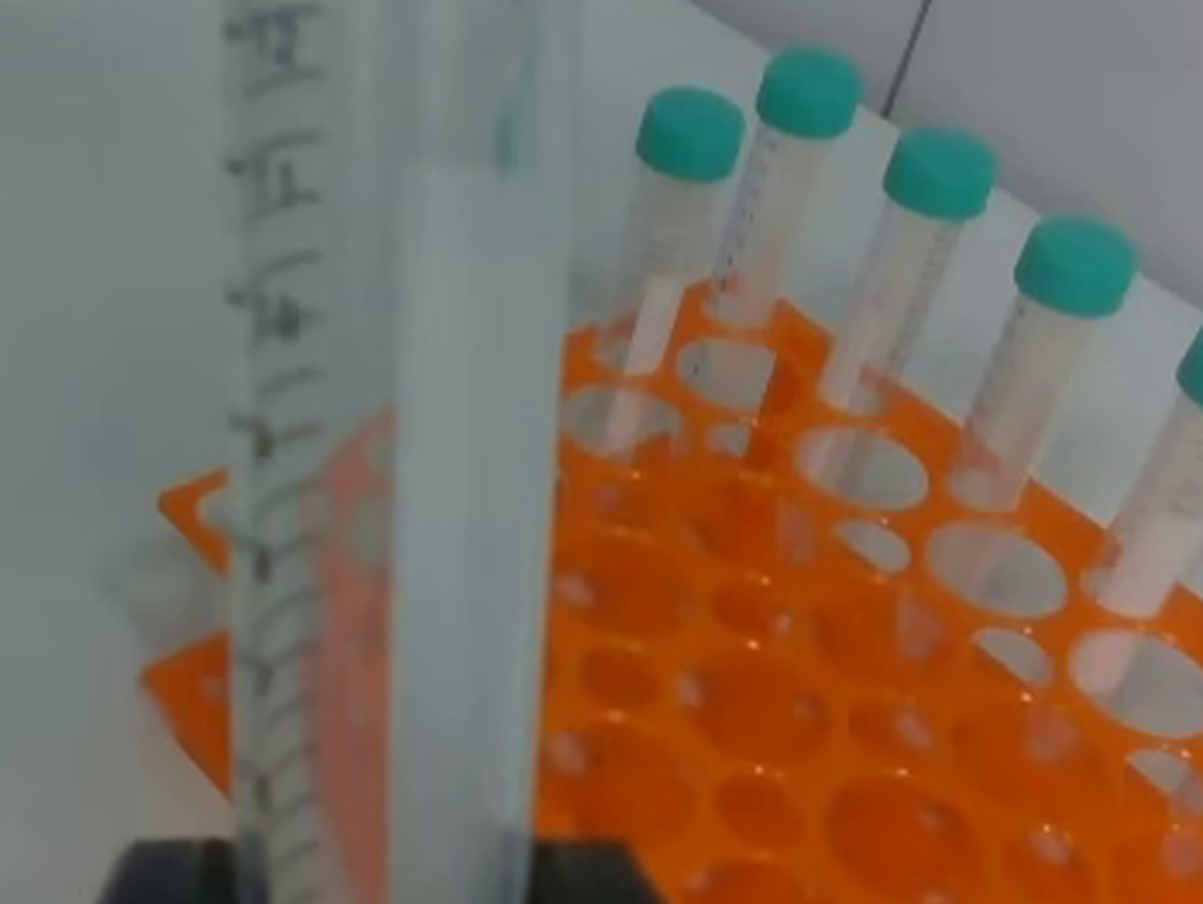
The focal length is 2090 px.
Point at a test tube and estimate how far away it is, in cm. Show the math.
Pixel: (1074, 269)
Edges: (959, 501), (1099, 221)
Size in the image = √((1099 − 959)² + (501 − 221)²) = 313 px
Real size ≈ 6.6 cm
Depth = focal length × real size / size in the image = 2090 × 6.6 / 313 = 44.1 cm
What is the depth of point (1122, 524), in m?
0.42
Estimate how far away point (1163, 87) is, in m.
0.62
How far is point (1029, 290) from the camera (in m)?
0.42
